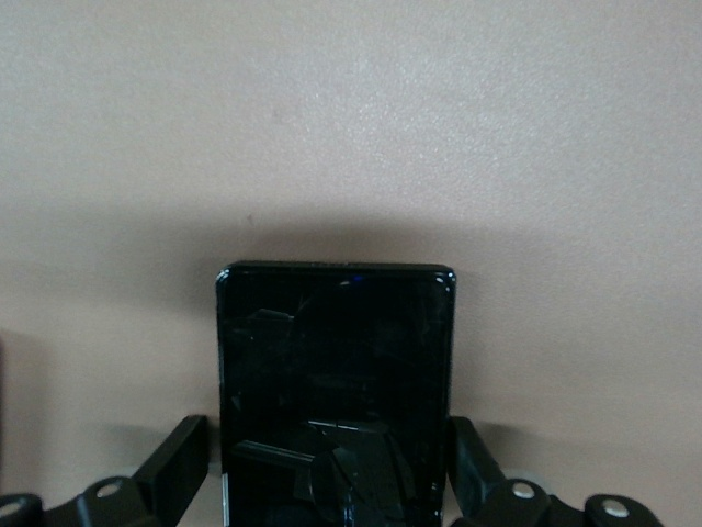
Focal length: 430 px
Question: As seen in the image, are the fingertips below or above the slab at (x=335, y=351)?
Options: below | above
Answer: below

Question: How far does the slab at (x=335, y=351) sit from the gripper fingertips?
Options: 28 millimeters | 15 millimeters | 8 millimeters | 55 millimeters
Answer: 55 millimeters

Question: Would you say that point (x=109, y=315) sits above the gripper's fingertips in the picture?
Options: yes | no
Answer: yes

